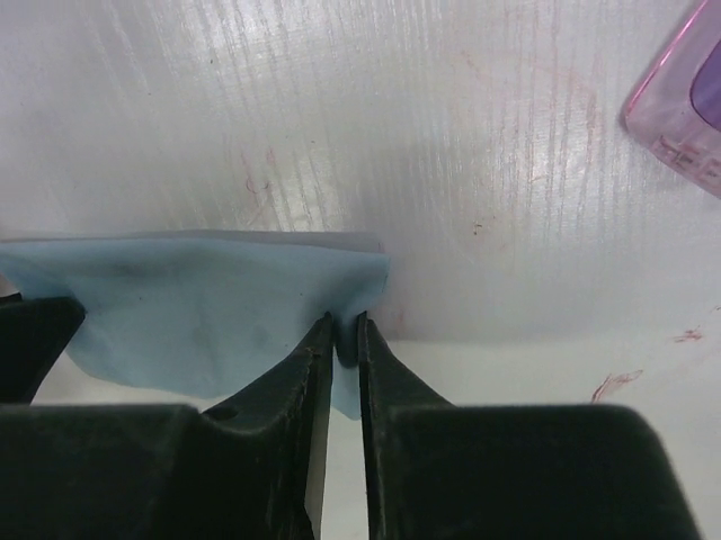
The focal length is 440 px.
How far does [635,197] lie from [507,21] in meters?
0.057

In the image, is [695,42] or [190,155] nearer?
[695,42]

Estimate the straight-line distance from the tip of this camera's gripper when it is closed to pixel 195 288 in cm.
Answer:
5.4

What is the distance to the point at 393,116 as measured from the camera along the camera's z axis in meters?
0.115

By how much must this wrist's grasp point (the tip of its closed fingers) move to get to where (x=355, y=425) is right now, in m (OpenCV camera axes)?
(0.003, 0.041, 0.026)

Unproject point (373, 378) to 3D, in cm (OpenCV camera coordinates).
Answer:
(0.2, 2.3, 9.4)

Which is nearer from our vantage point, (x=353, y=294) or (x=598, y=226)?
(x=598, y=226)

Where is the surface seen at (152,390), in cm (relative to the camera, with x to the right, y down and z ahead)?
(-8.8, 4.9, 18.2)

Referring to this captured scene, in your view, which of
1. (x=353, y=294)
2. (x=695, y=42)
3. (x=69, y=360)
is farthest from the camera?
(x=69, y=360)

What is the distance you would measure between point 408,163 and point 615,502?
0.102 meters

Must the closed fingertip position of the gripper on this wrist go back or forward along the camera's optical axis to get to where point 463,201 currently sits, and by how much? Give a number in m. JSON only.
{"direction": "back", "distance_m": 0.025}

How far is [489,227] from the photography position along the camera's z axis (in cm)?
12.7

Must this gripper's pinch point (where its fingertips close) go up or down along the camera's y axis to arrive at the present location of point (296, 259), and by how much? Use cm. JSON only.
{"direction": "up", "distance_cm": 2.4}

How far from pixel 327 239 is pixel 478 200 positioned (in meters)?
0.046

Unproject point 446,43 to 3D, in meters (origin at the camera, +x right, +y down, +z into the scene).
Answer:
(0.020, -0.055, 0.105)

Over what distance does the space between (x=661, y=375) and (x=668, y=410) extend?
0.65 inches

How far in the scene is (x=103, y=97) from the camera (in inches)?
4.84

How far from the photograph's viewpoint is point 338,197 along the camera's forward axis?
0.128 m

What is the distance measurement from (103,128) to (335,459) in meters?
0.149

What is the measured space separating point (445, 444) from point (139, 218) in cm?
13.7

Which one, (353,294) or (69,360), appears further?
(69,360)

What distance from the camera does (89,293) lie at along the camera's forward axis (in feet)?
0.520

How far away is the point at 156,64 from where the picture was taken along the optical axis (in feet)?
0.382

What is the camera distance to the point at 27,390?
0.465 ft

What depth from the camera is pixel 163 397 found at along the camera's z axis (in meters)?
0.184

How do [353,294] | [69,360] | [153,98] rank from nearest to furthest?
1. [153,98]
2. [353,294]
3. [69,360]

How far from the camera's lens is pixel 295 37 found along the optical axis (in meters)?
0.109
